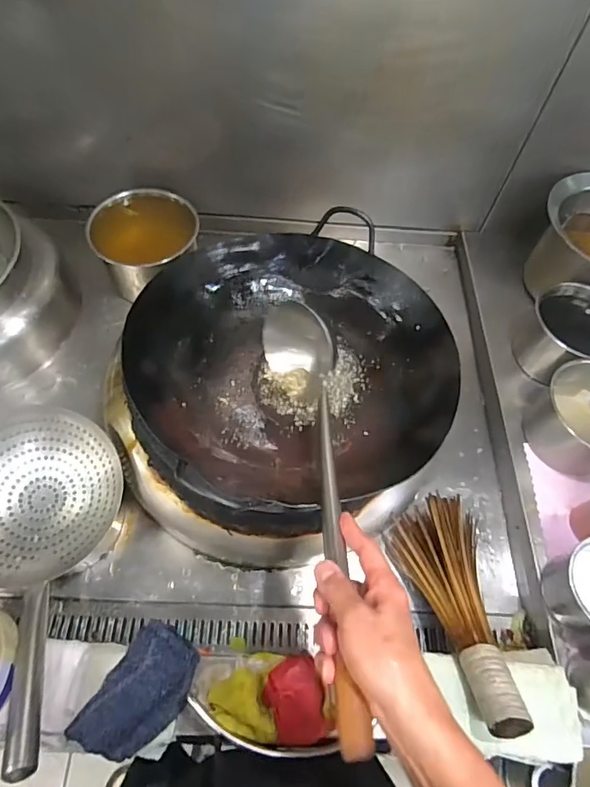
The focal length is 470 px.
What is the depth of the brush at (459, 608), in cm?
60.9
